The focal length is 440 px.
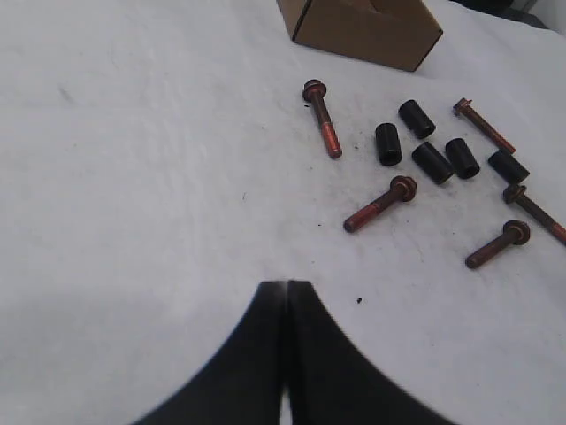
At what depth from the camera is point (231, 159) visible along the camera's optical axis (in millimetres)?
277

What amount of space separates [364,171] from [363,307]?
0.379 ft

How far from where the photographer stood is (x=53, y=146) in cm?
23.2

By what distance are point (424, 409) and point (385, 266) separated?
21.0 cm

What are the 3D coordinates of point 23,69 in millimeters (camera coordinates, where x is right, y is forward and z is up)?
(-153, 259, 73)

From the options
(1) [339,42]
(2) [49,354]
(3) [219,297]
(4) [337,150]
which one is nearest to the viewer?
(2) [49,354]

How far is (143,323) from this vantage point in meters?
0.19

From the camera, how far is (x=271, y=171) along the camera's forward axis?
28.5 centimetres

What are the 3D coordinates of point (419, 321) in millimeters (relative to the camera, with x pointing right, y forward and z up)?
(78, 252, -74)

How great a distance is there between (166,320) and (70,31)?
0.706ft

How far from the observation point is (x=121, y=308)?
192mm

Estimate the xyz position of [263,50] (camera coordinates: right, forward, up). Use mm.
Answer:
(-17, 380, 124)

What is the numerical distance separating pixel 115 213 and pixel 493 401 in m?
0.22

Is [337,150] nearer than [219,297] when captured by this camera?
No

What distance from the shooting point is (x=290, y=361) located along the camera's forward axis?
0.11 metres

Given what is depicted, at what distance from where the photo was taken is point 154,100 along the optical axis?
0.935 feet

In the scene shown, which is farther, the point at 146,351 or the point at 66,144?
the point at 66,144

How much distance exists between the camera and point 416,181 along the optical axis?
1.125 ft

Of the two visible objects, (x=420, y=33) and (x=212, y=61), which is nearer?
(x=212, y=61)

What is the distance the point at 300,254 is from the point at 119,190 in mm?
104

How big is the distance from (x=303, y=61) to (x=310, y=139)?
4.12 inches

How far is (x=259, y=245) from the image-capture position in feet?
0.79

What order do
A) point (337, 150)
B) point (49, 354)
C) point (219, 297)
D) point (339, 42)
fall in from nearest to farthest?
point (49, 354) → point (219, 297) → point (337, 150) → point (339, 42)
